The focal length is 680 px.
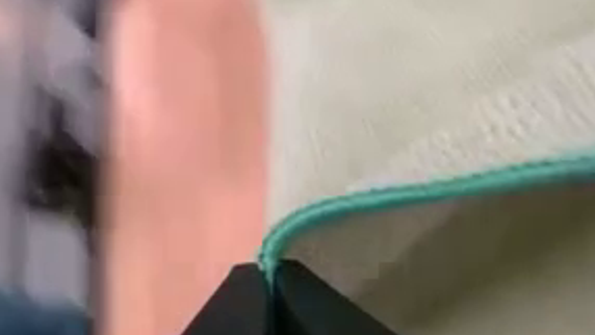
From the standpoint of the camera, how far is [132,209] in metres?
0.405

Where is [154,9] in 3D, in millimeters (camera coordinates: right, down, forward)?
(-96, -106, 443)

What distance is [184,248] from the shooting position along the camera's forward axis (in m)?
0.364

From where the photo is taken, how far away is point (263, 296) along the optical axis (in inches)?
3.58

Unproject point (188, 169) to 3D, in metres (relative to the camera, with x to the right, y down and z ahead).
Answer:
(-0.063, 0.001, 0.379)

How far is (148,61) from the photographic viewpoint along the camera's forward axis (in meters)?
0.432

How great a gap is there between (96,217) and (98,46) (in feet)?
0.448

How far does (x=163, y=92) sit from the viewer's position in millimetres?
413

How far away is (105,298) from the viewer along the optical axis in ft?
1.314

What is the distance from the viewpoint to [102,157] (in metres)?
0.434

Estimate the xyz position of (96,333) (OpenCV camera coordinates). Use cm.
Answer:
(-12.3, 10.2, 39.9)

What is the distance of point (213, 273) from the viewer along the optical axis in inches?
13.57

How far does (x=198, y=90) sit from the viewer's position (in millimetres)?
389
